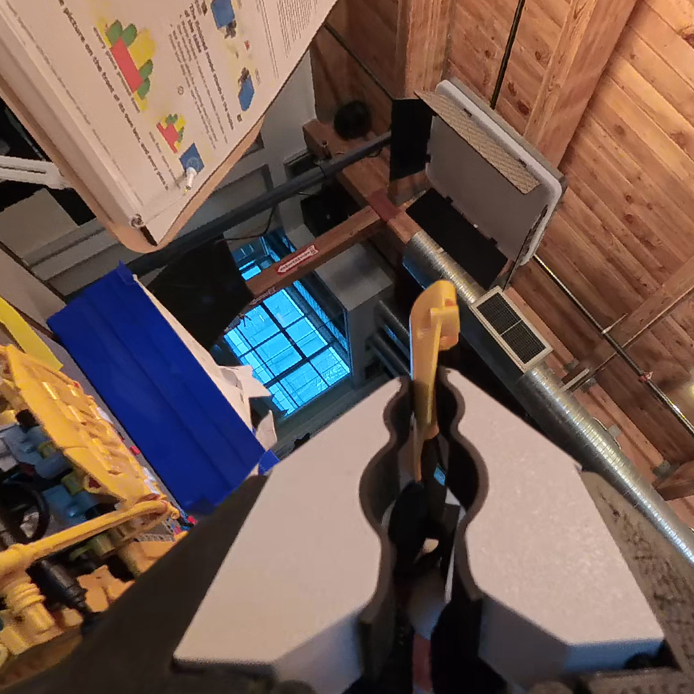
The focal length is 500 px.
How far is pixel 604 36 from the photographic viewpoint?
2.62m

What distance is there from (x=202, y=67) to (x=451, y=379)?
1.585ft

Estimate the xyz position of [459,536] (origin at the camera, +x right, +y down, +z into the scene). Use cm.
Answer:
(2.0, 3.2, 7.9)

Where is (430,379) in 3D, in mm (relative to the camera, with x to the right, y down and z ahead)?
(25, 10, 135)

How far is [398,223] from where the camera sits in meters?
5.08

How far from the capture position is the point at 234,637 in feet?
0.21

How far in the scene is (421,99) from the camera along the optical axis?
2.608 feet

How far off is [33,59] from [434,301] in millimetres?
358

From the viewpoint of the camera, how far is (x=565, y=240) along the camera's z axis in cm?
382.0

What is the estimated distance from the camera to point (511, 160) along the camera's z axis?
0.77m

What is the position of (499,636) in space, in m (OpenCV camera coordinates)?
(0.022, 0.040, 0.061)

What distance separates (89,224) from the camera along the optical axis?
16.244 ft

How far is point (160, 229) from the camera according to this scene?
548mm

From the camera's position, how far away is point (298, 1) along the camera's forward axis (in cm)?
60.6
